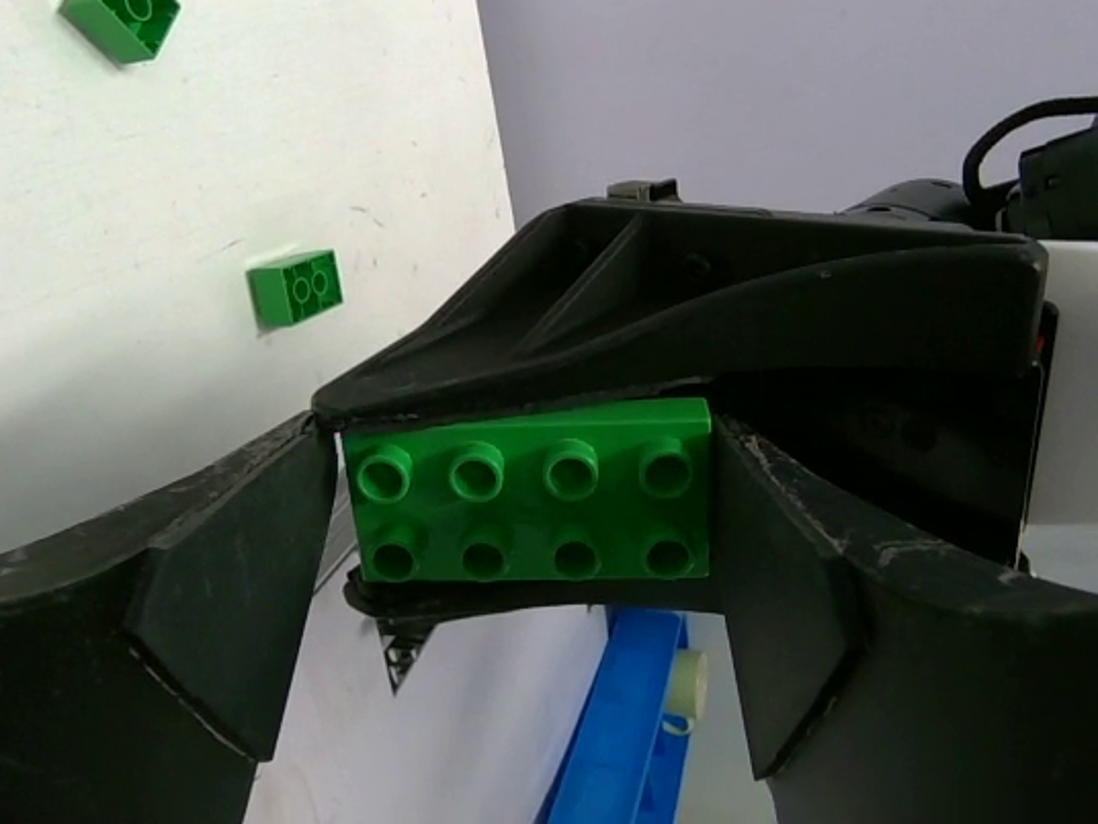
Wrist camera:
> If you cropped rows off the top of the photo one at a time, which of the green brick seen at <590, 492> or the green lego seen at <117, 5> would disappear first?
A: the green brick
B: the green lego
B
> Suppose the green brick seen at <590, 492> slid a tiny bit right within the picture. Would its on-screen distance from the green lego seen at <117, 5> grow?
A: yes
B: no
A
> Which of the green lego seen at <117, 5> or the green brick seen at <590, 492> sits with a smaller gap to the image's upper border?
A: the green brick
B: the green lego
B
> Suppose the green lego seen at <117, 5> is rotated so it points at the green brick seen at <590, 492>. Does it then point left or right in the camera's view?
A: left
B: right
B
